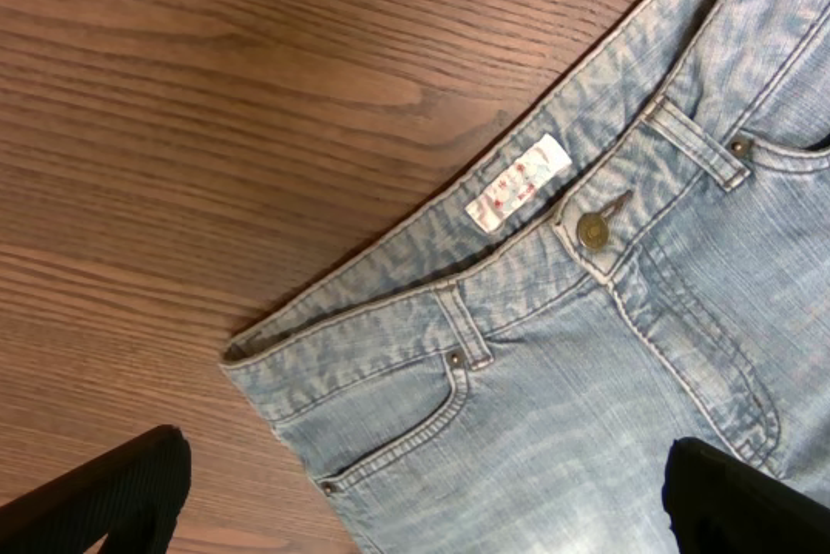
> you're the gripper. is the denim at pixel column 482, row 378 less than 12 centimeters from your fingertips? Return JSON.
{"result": false}
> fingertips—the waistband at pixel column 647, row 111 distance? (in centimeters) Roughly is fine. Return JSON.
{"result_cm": 20}
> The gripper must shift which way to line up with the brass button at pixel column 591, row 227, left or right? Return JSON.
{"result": "right"}
